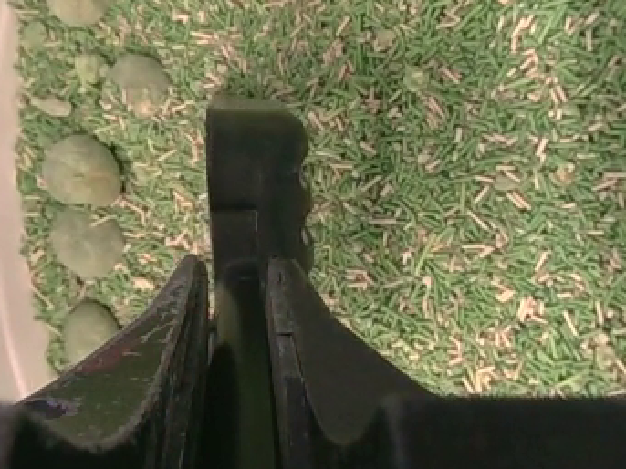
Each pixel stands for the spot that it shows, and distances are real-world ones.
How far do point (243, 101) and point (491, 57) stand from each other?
0.086 m

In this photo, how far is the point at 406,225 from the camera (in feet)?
0.831

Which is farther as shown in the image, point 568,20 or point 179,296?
point 568,20

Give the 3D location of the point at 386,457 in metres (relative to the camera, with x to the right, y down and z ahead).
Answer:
(0.004, 0.012, 0.042)

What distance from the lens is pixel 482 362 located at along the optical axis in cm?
26.3

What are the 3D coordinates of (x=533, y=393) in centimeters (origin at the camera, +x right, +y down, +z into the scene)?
(7.7, 5.5, 26.0)

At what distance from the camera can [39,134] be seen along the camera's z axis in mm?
312

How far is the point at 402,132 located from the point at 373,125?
0.035 ft

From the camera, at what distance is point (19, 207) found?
0.318 metres

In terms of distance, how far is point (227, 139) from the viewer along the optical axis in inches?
7.05

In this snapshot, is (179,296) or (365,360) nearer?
(365,360)

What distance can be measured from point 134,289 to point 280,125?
0.159m

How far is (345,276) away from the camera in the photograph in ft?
0.870

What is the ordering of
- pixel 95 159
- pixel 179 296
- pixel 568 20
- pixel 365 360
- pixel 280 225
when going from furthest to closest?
pixel 95 159 > pixel 568 20 > pixel 280 225 > pixel 179 296 > pixel 365 360

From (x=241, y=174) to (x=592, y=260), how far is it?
0.410 feet

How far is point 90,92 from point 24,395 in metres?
0.143

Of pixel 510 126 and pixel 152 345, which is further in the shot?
pixel 510 126

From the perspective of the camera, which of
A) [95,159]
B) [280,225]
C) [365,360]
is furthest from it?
[95,159]

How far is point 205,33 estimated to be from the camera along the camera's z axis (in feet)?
0.929

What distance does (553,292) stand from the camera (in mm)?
245

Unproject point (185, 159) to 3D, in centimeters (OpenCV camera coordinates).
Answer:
(-5.3, -3.1, 29.5)

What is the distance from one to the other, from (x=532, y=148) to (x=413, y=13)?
61mm

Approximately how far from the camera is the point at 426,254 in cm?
25.5
